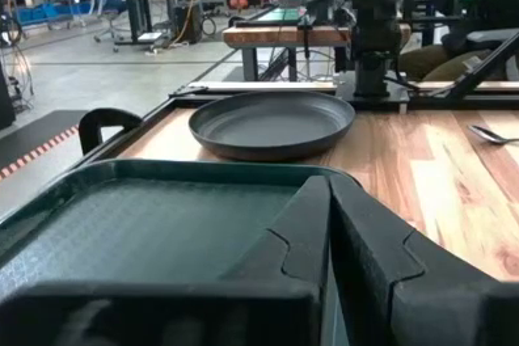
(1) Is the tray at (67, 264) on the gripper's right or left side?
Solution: Left.
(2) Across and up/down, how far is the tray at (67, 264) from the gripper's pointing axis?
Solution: 210 mm left; 190 mm down.
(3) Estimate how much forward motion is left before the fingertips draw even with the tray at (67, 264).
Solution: 211 mm.
